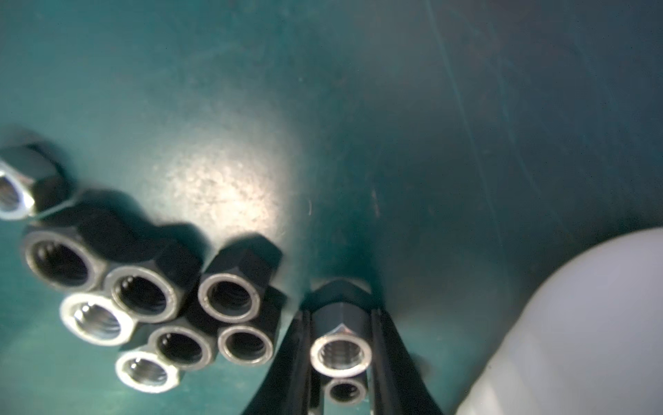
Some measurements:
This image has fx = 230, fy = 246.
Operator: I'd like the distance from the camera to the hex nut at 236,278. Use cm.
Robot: 7.4 centimeters
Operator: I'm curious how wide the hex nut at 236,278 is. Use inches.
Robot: 0.8 inches
